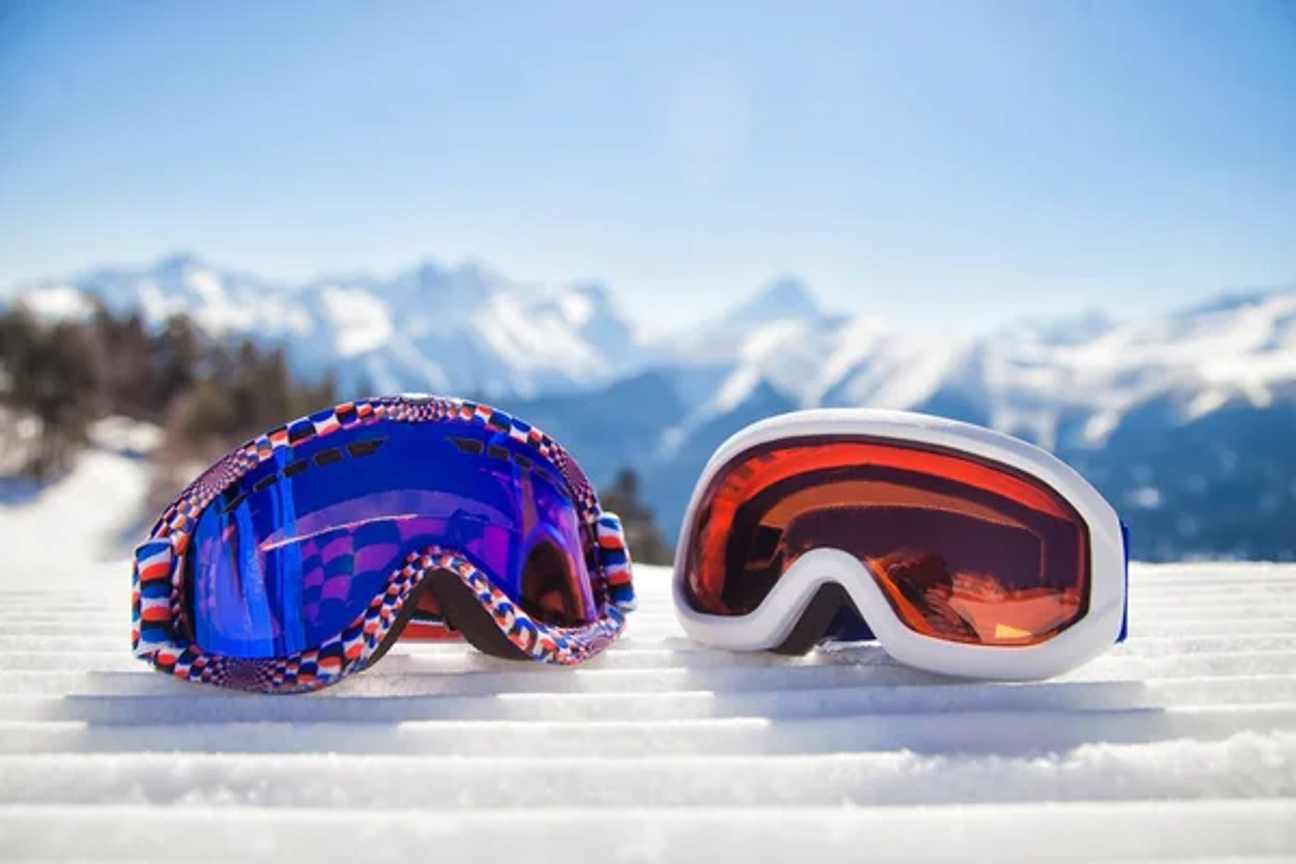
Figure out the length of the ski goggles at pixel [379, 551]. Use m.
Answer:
0.178 m
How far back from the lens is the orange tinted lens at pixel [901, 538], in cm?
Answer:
46.7 cm
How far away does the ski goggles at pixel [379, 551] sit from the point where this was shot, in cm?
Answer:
46.5 cm
